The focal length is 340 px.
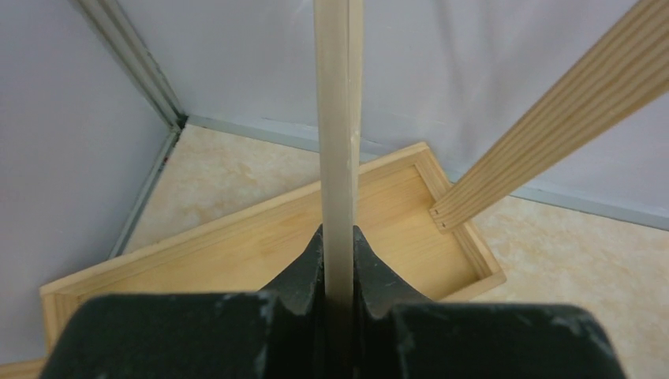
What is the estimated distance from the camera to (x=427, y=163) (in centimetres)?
53.6

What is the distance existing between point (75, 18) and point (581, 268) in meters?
0.77

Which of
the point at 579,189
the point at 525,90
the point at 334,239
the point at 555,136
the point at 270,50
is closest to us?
the point at 334,239

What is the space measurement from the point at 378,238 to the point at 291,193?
0.15 metres

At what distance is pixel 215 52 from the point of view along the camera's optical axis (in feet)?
1.56

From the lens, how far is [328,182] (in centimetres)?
8.5

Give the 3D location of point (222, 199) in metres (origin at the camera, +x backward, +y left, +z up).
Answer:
(-0.545, 0.189, -0.016)

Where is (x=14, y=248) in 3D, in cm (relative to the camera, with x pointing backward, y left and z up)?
(-38.7, 37.3, -6.7)

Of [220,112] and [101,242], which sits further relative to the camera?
[220,112]

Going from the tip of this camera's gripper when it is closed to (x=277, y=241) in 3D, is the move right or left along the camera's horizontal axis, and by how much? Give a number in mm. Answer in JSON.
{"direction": "left", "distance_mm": 95}

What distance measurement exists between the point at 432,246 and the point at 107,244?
506mm

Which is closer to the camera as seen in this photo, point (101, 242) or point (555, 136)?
point (555, 136)

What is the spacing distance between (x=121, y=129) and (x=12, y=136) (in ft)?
0.53

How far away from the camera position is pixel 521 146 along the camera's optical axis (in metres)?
0.30

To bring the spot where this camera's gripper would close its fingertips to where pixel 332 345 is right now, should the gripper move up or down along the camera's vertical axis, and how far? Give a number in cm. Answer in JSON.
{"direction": "down", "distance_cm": 2.5}

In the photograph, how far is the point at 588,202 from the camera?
559 millimetres

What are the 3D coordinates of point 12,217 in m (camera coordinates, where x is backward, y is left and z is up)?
(-0.376, 0.366, -0.031)

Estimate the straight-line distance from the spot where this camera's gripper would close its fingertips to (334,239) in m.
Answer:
0.06

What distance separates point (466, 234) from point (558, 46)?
25.5 centimetres

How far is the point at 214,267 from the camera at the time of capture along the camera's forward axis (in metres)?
0.50

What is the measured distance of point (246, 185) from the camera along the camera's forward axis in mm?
555

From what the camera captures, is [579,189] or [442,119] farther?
[579,189]

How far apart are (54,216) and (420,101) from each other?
0.51 metres

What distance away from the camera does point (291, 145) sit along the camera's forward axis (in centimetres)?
58.8

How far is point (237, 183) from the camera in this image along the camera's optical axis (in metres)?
0.56

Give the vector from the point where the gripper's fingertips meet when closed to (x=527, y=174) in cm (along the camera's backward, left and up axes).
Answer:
(-15.7, -16.9, 3.3)

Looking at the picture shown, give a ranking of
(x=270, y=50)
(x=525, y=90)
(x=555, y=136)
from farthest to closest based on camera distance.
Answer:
(x=270, y=50), (x=525, y=90), (x=555, y=136)
